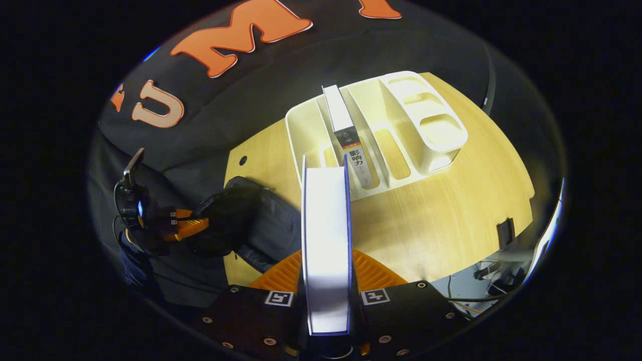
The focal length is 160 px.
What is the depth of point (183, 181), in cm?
68.9
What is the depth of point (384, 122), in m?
0.412
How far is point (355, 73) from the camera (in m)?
0.442
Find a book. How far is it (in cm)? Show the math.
Position in the image: (326, 231)
Opposite edges: (301, 246), (351, 244)
Size in the image = √((351 − 301)² + (246 − 244)²) = 50 px
Actual size ≈ 3.6 cm
Depth = focal length × actual size / size in the image = 160 × 3.6 / 50 = 11.5 cm
